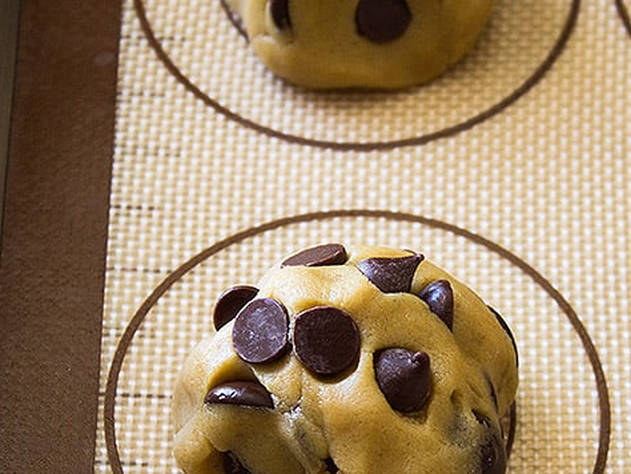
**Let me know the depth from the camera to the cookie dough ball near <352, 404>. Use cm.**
Around 30.7 centimetres

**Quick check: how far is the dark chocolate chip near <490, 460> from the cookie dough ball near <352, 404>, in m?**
Around 0.021 metres

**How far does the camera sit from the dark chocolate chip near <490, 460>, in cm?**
Around 31.4 centimetres

